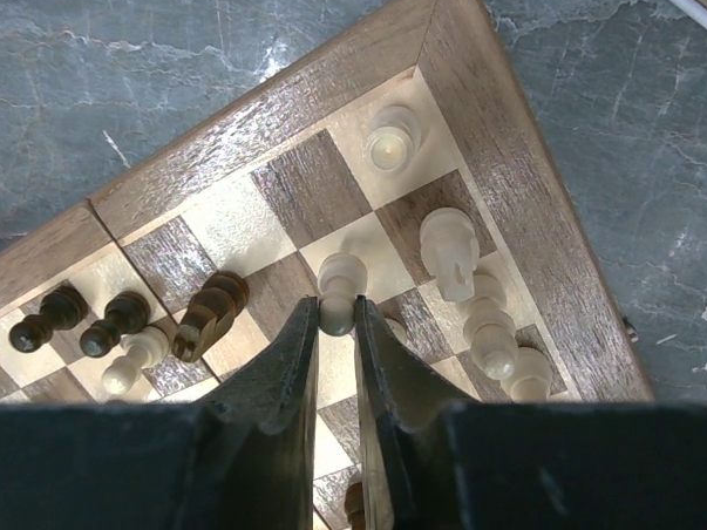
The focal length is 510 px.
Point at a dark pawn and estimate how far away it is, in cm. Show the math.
Pixel: (65, 306)
Edge pixels: (16, 348), (79, 294)
Apparent span = sqrt((79 - 16)^2 + (348 - 294)^2) = 83 px
True span ≈ 2.8 cm
Distance from the camera = focal length * true span / apparent span = 510 * 2.8 / 83 = 17.2 cm
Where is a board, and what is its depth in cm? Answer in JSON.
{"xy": [257, 196], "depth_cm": 16.9}
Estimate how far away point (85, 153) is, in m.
0.199
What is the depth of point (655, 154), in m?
0.171
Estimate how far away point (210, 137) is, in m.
0.163
